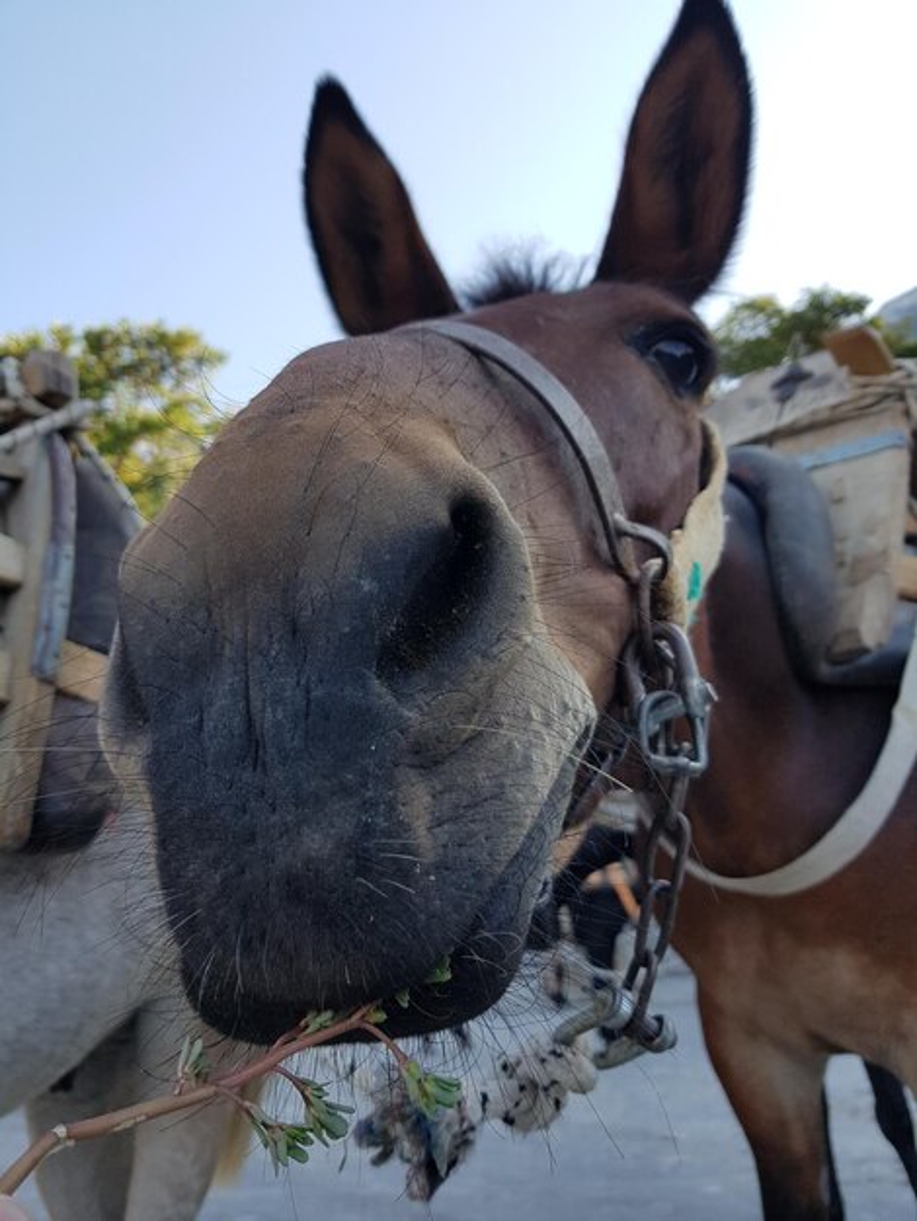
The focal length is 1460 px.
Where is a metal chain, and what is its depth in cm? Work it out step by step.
Location: (672, 767)
Edge pixels: (625, 1060), (664, 537)
Size in the image = √((664 − 625)² + (1060 − 537)²) = 524 px
True size ≈ 23.6 cm
Distance = focal length × true size / size in the image = 1460 × 23.6 / 524 = 65.8 cm
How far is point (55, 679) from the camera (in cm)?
83.3
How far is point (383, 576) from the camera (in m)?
0.49
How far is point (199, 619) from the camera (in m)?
0.49
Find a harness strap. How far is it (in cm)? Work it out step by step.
Location: (566, 424)
Edge pixels: (451, 318), (635, 580)
Size in the image = √((635 − 451)² + (580 − 318)²) = 320 px
True size ≈ 13.8 cm
Distance = focal length × true size / size in the image = 1460 × 13.8 / 320 = 63.0 cm
